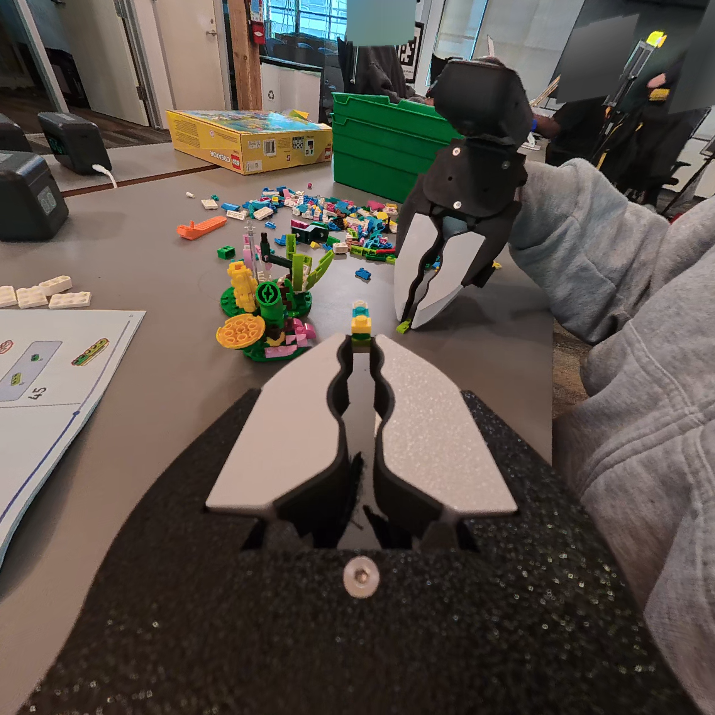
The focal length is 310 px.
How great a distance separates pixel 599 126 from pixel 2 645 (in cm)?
337.9

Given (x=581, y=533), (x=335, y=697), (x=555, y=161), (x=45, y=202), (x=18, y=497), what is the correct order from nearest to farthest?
1. (x=335, y=697)
2. (x=581, y=533)
3. (x=18, y=497)
4. (x=45, y=202)
5. (x=555, y=161)

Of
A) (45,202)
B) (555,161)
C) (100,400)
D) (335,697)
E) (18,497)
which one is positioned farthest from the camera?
(555,161)

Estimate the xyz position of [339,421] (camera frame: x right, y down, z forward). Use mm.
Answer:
(-5, 18, 86)

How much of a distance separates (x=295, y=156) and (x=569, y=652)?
751 mm

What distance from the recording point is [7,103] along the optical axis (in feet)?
10.022

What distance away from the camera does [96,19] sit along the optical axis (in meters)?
3.189

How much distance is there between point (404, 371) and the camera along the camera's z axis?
104 mm

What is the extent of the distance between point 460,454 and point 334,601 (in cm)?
4.2

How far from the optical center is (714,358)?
0.537 feet

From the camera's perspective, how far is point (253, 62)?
293.8 cm

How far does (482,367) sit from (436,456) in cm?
20.7

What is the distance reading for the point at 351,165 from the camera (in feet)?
1.859

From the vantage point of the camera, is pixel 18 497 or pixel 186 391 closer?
pixel 18 497

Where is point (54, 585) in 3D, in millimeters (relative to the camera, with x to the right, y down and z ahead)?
(-122, 92, 124)

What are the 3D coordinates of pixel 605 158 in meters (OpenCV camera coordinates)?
(1.983, -1.587, 2.507)

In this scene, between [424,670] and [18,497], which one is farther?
[18,497]

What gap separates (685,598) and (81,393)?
0.314 metres

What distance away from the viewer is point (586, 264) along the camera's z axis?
29.3cm

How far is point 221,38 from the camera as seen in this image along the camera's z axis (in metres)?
3.927

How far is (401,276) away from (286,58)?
5881 mm

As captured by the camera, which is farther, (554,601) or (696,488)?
(696,488)

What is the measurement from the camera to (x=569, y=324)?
340mm
